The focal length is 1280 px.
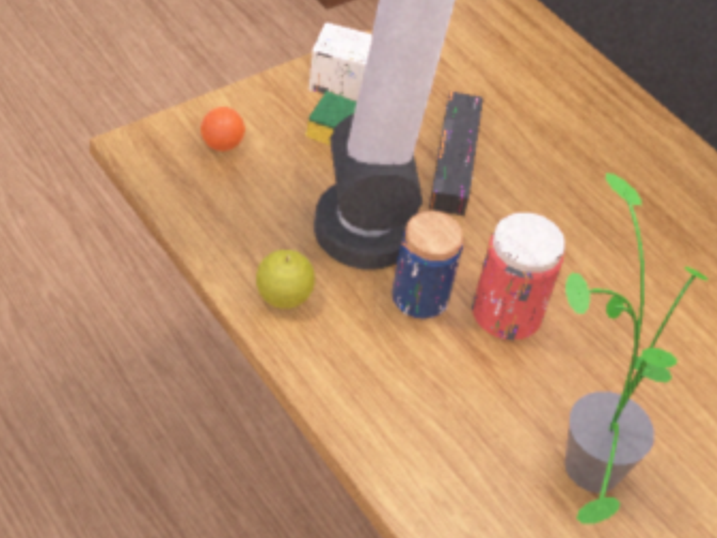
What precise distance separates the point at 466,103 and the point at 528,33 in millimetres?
231

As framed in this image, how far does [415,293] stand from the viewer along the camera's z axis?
4.785 feet

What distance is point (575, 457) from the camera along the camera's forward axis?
4.401 feet

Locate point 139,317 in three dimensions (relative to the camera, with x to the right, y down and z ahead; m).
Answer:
(-0.394, 0.087, 2.294)

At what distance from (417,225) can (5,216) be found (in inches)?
48.48

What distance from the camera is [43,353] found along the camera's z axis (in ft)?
7.29

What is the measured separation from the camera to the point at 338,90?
1715 mm

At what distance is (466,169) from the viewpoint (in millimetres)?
1612

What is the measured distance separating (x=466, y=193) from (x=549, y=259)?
222 millimetres

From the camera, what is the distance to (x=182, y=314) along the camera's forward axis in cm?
230.8

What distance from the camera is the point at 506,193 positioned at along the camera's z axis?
164.3 cm

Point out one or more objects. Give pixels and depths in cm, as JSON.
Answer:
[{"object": "jar", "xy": [427, 265], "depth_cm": 141.8}, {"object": "box", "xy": [457, 154], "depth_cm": 162.8}, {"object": "ball", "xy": [222, 129], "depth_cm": 159.6}]

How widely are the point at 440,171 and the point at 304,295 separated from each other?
27.0 cm

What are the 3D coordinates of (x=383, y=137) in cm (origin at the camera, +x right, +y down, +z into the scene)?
(2.7, -14.4, 140.1)

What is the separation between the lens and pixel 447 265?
4.666 feet
